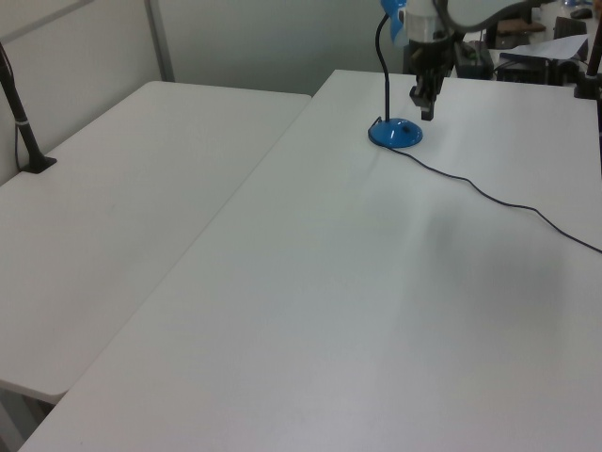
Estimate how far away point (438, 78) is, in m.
1.107
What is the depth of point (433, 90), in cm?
110.3
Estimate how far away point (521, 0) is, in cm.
84.6
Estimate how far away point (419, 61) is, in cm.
105.6
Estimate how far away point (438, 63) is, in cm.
105.2
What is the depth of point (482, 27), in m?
0.892
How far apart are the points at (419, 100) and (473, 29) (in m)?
0.213
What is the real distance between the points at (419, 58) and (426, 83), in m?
0.049
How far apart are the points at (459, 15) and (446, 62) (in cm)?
18.5
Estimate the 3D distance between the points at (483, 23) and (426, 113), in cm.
28.2
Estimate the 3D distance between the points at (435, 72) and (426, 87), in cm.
4.0
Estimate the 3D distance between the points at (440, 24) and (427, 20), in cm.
2.5
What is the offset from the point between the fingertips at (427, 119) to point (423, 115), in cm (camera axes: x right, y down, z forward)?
-1.1, -0.4, -1.7
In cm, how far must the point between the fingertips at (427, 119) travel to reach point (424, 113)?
2.5
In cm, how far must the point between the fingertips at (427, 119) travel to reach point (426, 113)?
2.6
